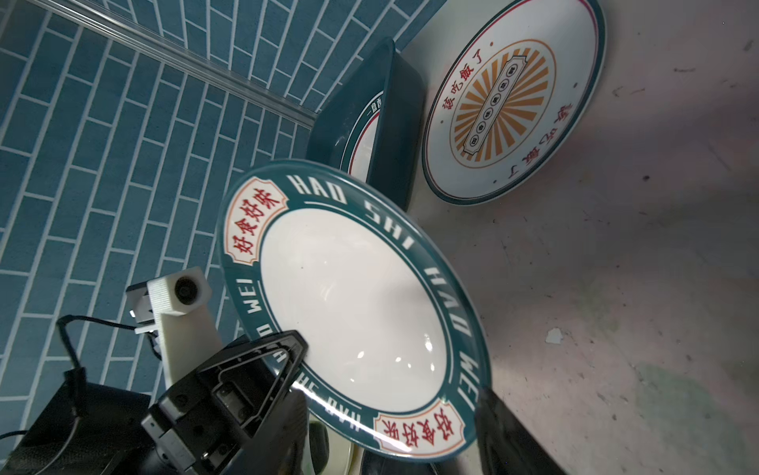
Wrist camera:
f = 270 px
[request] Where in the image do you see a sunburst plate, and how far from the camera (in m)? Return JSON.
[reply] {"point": [510, 98], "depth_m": 0.250}
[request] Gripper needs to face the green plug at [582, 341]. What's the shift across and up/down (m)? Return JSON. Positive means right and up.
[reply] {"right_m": null, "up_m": null}
